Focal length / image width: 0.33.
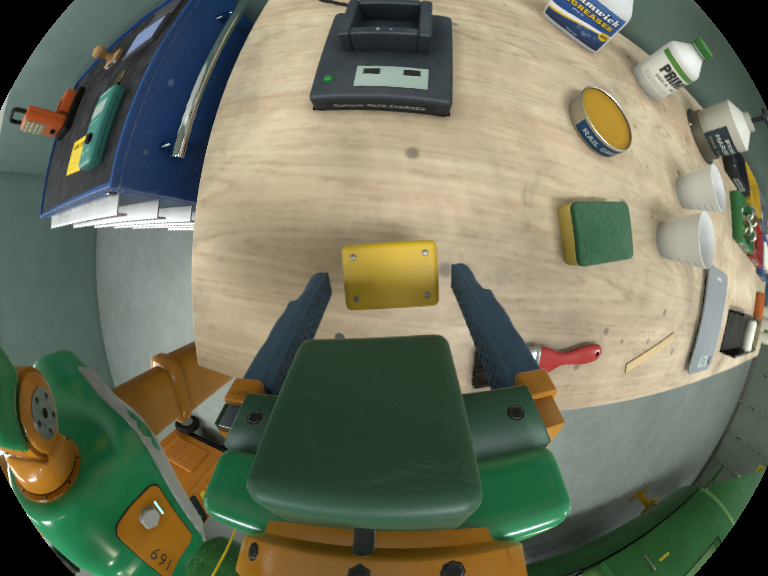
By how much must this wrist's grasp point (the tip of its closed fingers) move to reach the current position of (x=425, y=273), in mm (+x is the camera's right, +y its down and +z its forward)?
(21, -3, -14)

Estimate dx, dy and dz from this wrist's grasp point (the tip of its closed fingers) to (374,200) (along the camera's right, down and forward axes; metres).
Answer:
(-0.013, -0.077, 0.064)

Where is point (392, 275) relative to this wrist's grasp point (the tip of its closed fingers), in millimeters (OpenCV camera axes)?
(1, -2, -13)

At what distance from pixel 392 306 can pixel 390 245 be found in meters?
0.038

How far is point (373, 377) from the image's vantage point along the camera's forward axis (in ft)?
0.134

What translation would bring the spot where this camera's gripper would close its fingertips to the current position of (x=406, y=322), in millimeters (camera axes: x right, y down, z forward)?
(18, 40, 77)

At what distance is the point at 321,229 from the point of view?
0.239m

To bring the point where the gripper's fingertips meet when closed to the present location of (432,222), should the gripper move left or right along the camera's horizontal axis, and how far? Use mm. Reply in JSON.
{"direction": "right", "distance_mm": 42}

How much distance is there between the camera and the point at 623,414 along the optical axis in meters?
1.171

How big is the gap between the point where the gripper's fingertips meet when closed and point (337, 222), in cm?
10.2

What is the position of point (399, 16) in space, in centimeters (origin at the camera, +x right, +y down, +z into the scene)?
(1.7, -29.5, 16.3)

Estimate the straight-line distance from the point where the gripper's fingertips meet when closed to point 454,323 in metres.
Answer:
0.107

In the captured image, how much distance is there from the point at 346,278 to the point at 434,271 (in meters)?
0.055

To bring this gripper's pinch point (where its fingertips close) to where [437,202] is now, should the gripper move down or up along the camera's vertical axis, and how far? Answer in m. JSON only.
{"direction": "up", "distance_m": 0.075}

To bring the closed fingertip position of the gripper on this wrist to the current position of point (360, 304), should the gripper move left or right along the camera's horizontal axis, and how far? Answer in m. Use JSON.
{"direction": "left", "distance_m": 0.019}

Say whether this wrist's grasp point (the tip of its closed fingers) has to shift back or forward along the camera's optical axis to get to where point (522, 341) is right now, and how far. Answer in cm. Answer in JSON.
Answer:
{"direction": "back", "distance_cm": 8.0}

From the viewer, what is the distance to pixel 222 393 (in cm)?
130.5

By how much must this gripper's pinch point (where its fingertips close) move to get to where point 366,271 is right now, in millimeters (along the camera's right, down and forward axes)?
(-15, -4, -12)

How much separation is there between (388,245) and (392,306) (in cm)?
3.8

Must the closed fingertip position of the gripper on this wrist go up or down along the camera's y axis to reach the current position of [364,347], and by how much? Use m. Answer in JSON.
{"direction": "down", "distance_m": 0.017}
